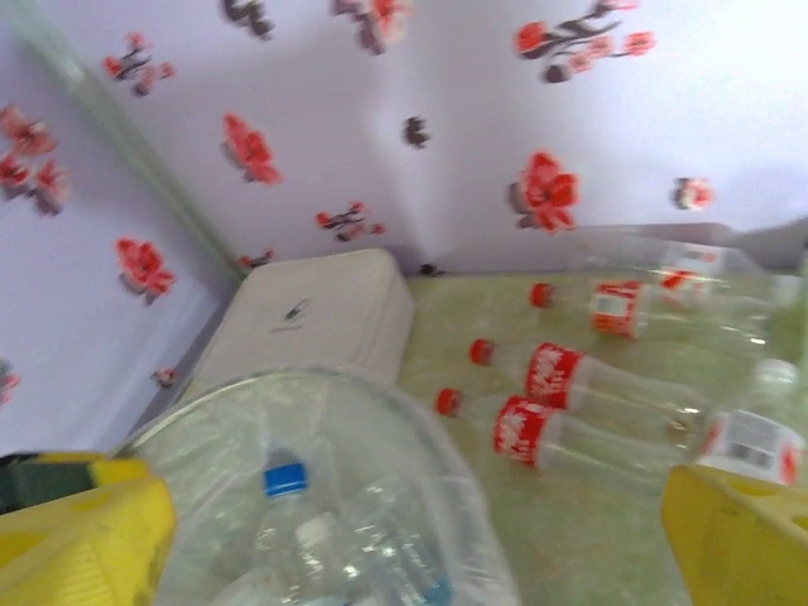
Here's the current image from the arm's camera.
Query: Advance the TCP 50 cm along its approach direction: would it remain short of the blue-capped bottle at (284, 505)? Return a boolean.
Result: false
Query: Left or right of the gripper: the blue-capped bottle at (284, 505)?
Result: left
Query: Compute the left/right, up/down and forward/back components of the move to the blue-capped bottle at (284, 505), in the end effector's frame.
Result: 9.3 cm to the left; 21.4 cm down; 19.6 cm forward
